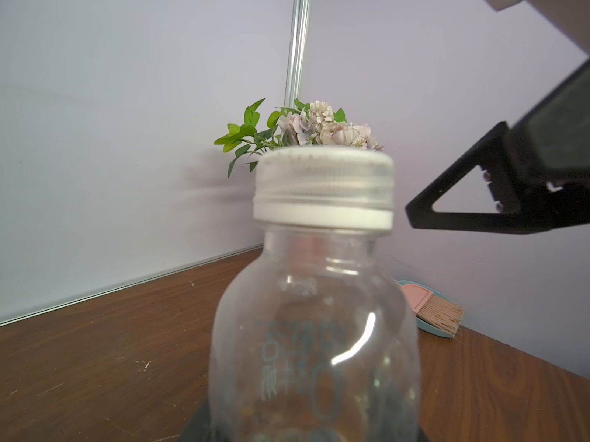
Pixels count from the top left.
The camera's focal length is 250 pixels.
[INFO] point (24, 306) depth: 348 millimeters
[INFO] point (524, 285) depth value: 453 millimeters
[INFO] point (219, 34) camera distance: 495 millimeters
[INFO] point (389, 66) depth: 549 millimeters
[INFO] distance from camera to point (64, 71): 335 millimeters
